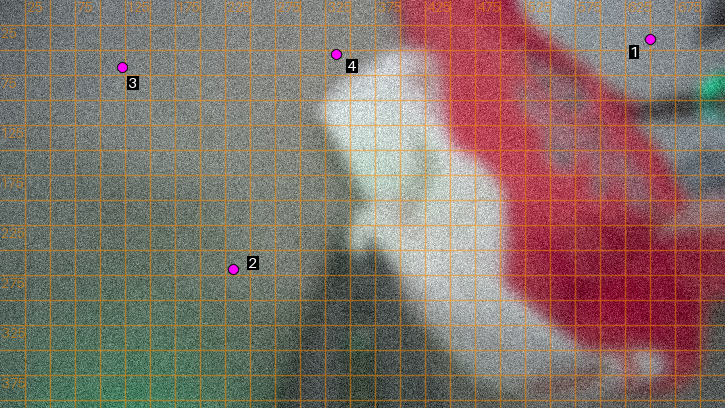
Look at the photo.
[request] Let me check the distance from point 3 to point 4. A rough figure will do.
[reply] 7 cm
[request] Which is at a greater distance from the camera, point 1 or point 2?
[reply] Point 1
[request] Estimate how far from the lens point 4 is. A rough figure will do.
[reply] 11 cm
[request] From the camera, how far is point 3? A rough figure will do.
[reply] 8 cm
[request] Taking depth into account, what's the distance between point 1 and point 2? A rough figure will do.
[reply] 93 cm
